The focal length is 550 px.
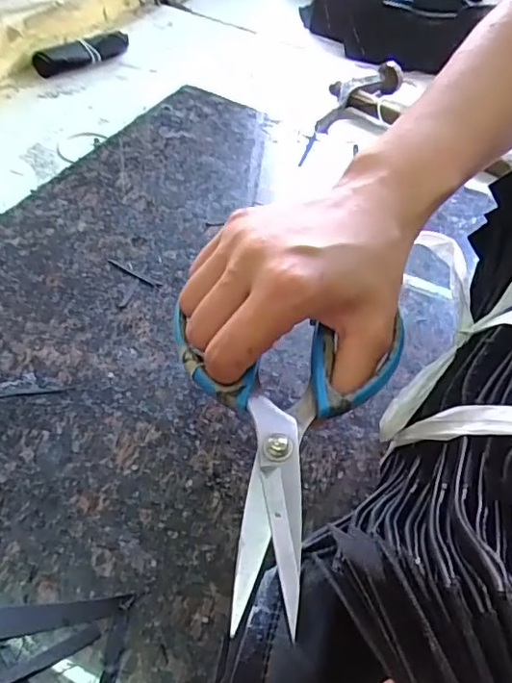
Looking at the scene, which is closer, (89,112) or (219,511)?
(219,511)

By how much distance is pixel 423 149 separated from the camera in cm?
28.4

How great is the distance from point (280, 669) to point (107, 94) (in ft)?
1.816

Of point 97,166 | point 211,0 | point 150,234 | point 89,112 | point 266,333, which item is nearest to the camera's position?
point 266,333

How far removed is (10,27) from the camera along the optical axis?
0.540 metres

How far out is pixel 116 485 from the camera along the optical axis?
0.941 feet

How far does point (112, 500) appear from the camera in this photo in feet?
0.923

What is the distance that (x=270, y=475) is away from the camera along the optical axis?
233mm

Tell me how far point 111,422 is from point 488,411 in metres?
0.200

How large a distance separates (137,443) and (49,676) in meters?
0.113

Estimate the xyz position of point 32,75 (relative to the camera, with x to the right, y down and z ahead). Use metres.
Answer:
(-0.237, -0.282, 0.580)

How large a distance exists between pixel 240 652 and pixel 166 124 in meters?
0.445

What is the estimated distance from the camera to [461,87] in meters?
0.292

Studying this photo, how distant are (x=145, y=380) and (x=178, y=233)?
0.135 m

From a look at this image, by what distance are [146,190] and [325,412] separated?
0.893 feet

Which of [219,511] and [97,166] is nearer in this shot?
[219,511]

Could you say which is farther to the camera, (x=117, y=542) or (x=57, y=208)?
(x=57, y=208)

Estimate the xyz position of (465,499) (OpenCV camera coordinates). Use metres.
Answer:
(0.071, 0.054, 0.186)

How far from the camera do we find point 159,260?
1.293 ft

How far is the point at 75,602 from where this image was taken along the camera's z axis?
0.249 metres

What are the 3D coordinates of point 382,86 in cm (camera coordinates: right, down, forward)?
(13.9, -28.1, 60.3)

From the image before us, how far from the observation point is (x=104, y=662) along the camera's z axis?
0.235m

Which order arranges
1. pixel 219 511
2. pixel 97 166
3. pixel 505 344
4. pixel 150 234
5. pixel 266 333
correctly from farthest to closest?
pixel 97 166
pixel 150 234
pixel 219 511
pixel 266 333
pixel 505 344
